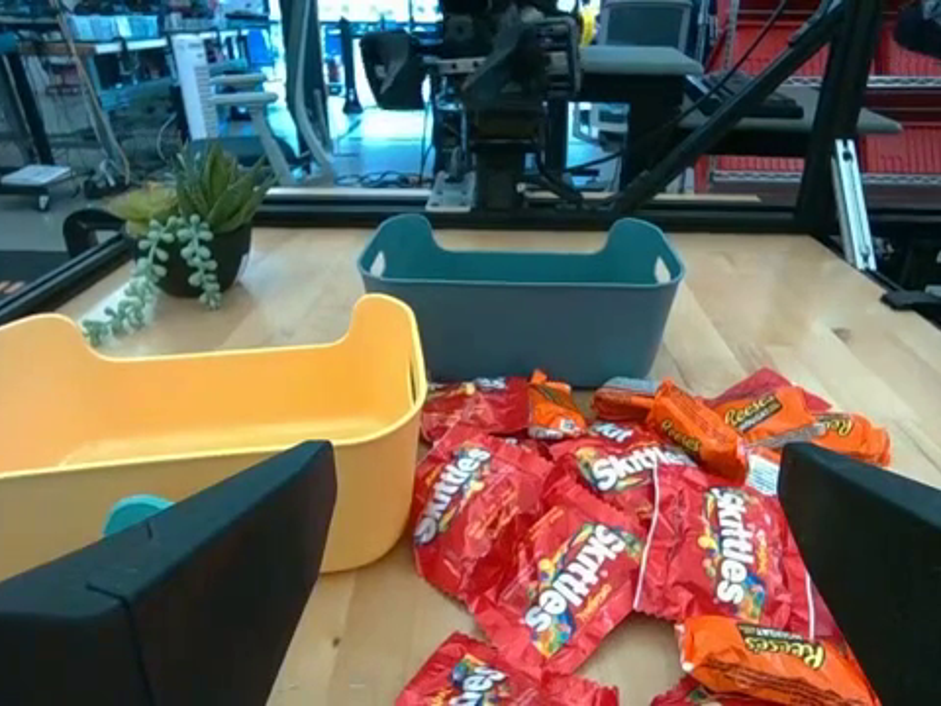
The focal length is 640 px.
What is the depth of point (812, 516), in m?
0.10
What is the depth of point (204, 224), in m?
0.50
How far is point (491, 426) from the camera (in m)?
0.36
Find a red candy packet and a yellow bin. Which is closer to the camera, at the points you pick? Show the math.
Red candy packet: at (555, 606), depth ≈ 25.2 cm
Yellow bin: at (46, 430), depth ≈ 32.2 cm
Depths: 25.2 < 32.2
Closer to the camera: red candy packet
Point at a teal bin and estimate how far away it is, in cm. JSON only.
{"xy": [559, 312], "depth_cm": 37.5}
